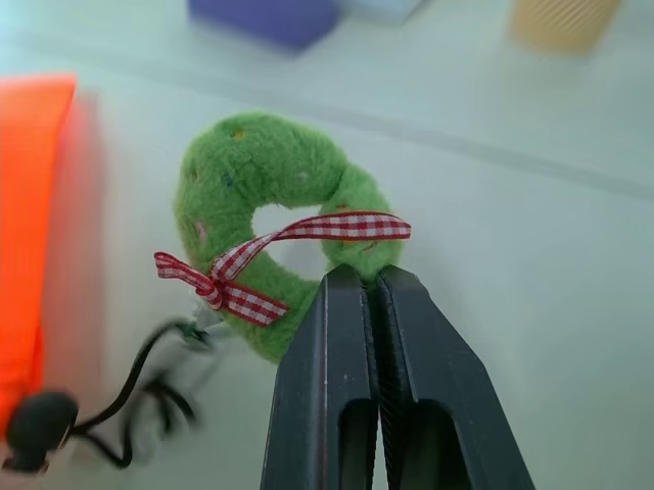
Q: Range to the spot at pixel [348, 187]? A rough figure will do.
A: 11 centimetres
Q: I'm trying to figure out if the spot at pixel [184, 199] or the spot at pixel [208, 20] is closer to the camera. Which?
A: the spot at pixel [184, 199]
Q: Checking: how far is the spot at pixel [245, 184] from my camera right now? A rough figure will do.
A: 11 centimetres
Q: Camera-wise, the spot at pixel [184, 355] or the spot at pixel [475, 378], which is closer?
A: the spot at pixel [475, 378]
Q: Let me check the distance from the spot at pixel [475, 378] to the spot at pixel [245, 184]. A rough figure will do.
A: 8 centimetres
